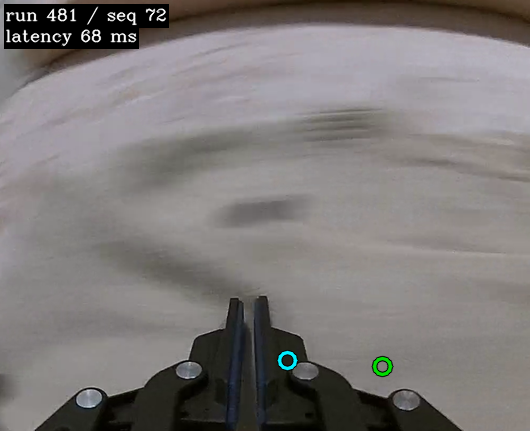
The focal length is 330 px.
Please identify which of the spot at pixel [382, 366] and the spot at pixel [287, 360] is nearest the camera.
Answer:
spot at pixel [287, 360]
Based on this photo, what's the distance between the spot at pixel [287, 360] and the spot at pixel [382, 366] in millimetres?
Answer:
45
